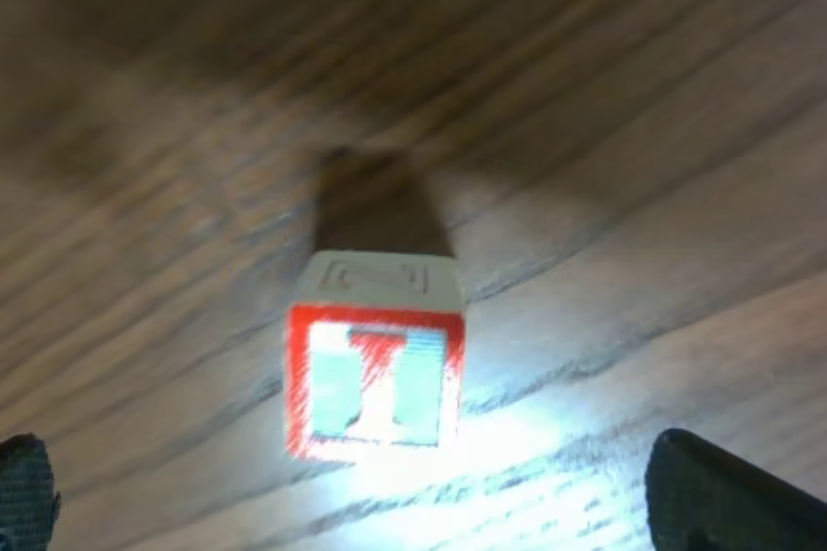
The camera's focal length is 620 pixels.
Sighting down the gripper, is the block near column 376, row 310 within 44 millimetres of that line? yes
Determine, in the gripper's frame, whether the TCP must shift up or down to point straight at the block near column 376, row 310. up
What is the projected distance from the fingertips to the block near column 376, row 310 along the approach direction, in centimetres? around 1.6 centimetres
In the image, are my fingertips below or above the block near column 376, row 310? below
